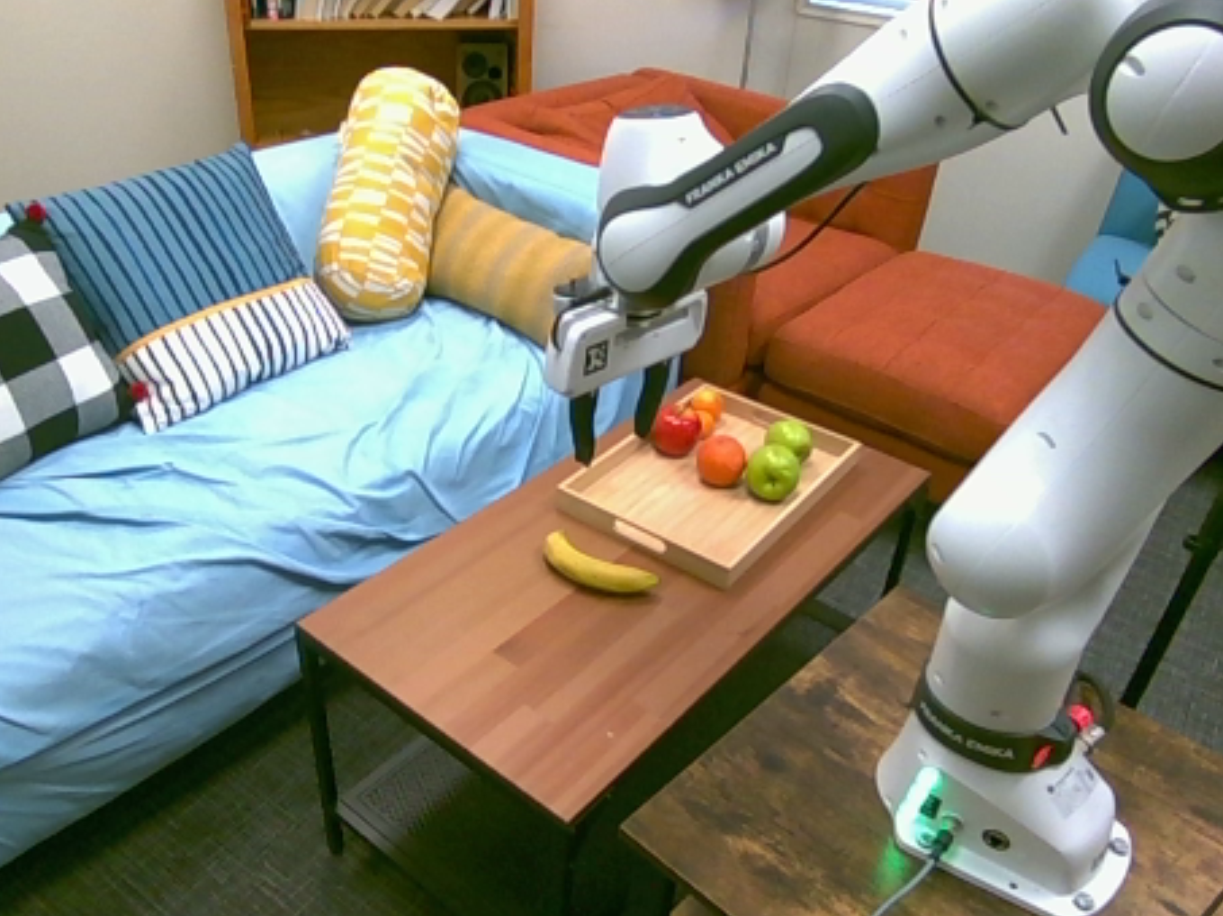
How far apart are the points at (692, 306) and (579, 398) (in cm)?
15.3
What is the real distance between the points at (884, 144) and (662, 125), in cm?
23.3
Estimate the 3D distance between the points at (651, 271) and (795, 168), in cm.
13.9
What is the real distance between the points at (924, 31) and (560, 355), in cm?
41.2
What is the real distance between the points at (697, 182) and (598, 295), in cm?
21.2
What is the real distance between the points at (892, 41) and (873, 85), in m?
0.030
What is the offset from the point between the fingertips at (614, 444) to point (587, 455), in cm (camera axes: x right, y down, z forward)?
-3.1, 1.3, -3.8
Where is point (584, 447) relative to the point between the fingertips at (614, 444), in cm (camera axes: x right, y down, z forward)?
-3.4, 0.5, -4.2
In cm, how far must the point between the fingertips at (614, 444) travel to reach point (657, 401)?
6.4
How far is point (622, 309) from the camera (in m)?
1.002
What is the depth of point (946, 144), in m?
0.732
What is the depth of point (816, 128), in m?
0.733
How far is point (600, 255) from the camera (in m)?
0.876
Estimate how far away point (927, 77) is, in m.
0.701
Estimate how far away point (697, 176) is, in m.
0.799
